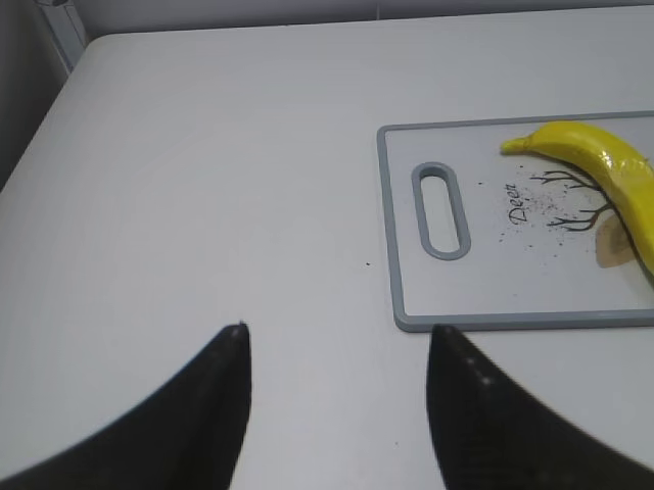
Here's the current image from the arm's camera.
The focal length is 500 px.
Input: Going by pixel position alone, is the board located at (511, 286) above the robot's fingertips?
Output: Yes.
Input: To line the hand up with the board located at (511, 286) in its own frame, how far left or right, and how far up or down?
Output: The gripper should go 0.134 metres to the right and 0.102 metres down.
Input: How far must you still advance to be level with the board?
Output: About 0.244 metres along the axis.
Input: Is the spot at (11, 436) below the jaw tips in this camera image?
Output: Yes.
